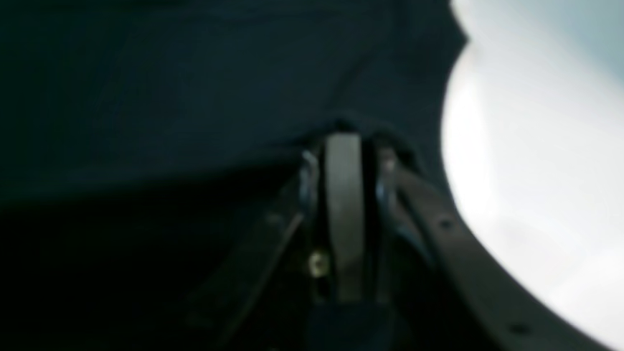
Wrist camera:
the surface at (x=101, y=16) z-depth: 220 mm.
depth to the surface at (x=237, y=47): 211 mm.
lens-to-surface at (x=237, y=29) distance: 213 mm.
the surface at (x=131, y=155) vs the surface at (x=448, y=245) nearer: The surface at (x=448, y=245).
